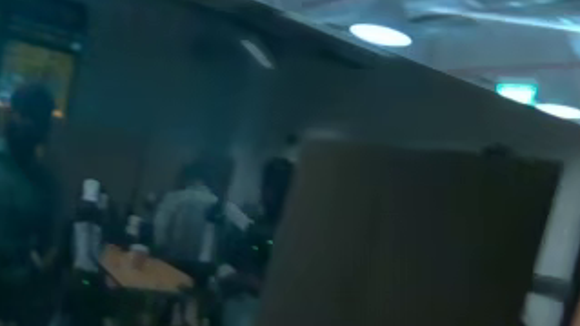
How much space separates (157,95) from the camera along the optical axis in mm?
661

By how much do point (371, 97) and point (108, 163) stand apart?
37.2 cm

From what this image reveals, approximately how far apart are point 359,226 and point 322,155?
0.378 feet

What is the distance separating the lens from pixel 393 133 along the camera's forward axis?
84.6cm

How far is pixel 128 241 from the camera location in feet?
2.121

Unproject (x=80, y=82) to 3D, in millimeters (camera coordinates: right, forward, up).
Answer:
(-221, 613, 85)

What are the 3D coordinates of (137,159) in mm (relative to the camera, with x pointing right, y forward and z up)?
(-172, 650, 4)

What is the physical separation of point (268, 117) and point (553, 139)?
0.537 meters

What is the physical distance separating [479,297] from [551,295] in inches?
5.41

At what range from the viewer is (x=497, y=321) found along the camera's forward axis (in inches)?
38.46

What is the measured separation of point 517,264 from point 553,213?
105 mm

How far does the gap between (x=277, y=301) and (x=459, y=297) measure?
326 millimetres

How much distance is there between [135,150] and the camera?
0.649m

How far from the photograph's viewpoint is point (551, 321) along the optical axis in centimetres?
99.6

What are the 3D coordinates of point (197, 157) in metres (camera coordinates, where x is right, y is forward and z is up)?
(-0.110, 0.691, 0.006)

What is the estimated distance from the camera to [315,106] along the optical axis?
77.7 centimetres

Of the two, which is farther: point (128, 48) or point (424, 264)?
point (424, 264)

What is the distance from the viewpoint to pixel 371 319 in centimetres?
84.0

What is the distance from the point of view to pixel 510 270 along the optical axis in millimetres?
988
